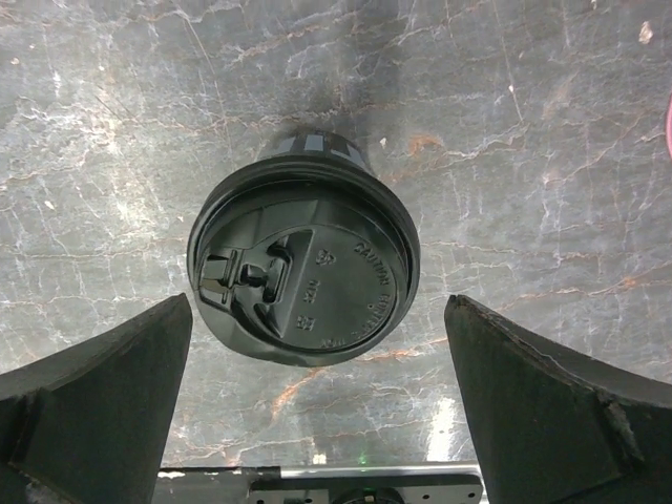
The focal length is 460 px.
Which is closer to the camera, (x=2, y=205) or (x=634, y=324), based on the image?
(x=2, y=205)

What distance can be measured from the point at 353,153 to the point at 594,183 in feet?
0.50

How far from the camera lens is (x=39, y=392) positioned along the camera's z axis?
71 mm

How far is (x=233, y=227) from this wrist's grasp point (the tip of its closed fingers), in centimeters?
3.7

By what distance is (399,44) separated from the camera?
9.03 inches

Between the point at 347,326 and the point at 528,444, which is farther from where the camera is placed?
the point at 347,326

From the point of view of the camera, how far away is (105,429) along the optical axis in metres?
0.09

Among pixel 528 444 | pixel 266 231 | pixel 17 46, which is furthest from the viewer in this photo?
pixel 17 46

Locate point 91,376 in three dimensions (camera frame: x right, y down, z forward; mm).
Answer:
(-46, 24, 84)

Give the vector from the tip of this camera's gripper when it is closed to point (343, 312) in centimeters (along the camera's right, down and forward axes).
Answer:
(0.9, 0.4, 0.9)

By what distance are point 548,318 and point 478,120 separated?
15.5cm

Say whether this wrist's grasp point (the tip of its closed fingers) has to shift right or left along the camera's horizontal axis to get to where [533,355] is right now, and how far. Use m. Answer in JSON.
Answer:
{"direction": "right", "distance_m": 0.047}

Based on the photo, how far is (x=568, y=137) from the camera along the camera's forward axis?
0.26 metres

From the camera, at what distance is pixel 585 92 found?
0.25 metres

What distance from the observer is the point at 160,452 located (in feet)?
0.40

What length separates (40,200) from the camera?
248mm

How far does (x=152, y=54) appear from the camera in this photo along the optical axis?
22.0 cm

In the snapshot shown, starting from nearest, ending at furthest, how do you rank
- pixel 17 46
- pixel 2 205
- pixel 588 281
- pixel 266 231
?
pixel 266 231 → pixel 17 46 → pixel 2 205 → pixel 588 281

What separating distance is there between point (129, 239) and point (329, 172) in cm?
17.0

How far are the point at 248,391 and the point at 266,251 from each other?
21.2cm

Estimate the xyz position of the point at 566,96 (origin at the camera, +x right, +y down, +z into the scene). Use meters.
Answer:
(0.125, -0.085, 0.249)

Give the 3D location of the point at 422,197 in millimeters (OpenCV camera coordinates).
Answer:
(51, -32, 269)

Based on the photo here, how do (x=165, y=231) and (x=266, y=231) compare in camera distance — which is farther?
(x=165, y=231)

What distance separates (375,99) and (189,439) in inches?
11.09

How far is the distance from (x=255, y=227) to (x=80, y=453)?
8.0 cm

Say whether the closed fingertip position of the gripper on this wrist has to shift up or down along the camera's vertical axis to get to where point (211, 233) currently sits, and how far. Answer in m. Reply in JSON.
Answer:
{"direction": "up", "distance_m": 0.023}

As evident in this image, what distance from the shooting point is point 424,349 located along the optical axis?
1.060 feet
